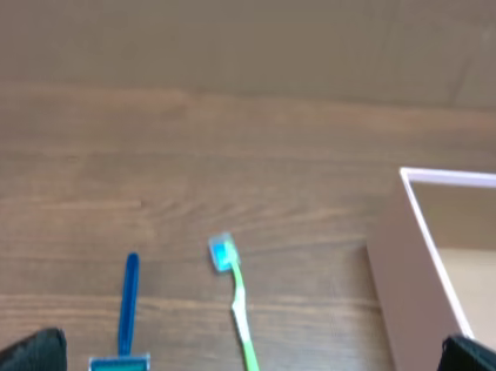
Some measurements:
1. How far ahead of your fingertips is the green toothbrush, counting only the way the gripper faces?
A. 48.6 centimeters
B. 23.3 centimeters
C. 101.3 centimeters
B. 23.3 centimeters
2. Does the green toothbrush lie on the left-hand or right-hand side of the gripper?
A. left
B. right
A. left
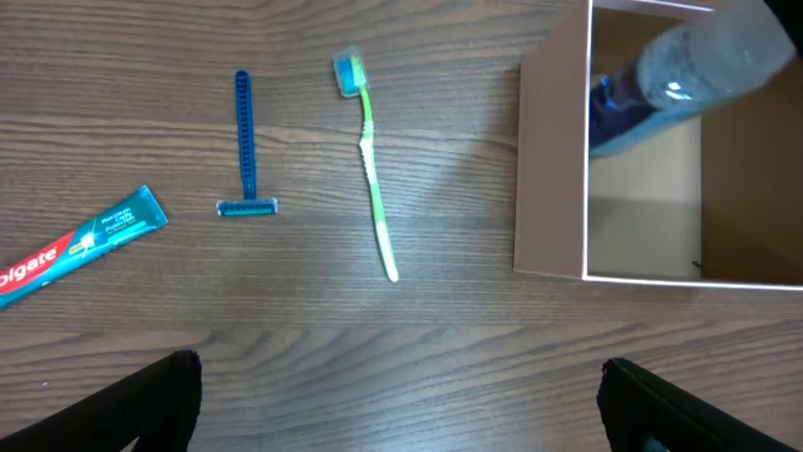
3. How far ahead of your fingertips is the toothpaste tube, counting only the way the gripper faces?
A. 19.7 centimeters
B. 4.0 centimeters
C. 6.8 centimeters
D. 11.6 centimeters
A. 19.7 centimeters
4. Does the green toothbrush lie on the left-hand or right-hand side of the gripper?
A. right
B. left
B. left
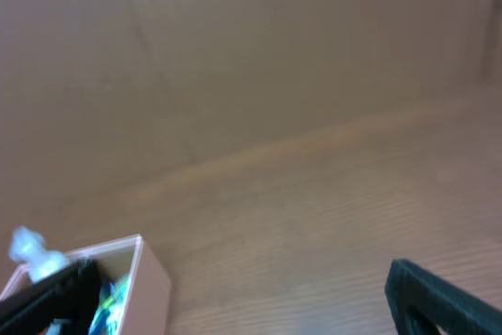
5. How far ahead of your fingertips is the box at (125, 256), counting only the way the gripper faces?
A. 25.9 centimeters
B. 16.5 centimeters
A. 25.9 centimeters
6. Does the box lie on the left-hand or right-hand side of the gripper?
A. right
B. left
B. left
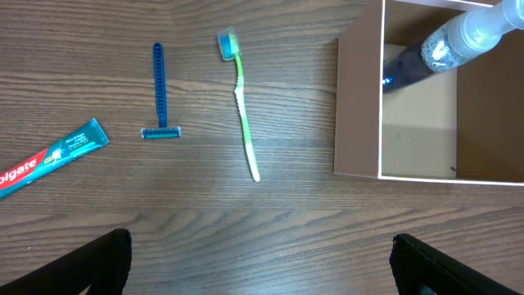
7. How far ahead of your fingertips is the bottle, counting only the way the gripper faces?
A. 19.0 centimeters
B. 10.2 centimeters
A. 19.0 centimeters
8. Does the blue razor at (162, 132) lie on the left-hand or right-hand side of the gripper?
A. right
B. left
B. left
